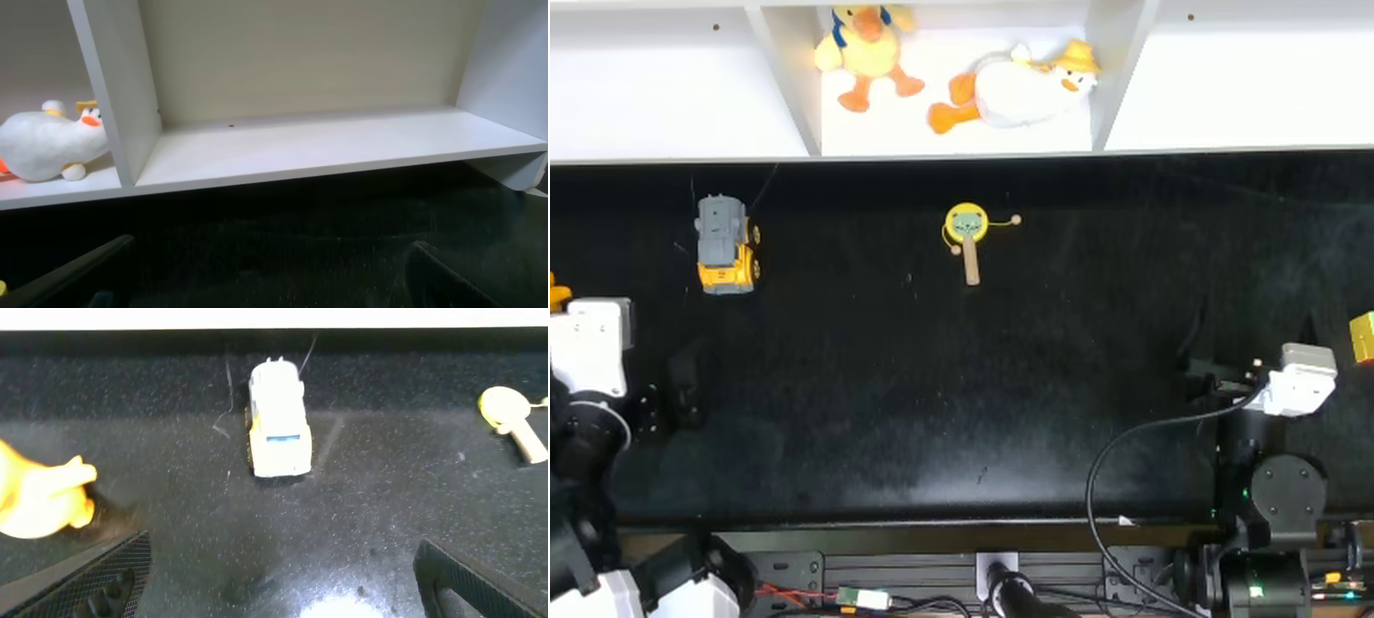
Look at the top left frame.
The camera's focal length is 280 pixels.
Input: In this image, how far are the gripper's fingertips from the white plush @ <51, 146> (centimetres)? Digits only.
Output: 29.6
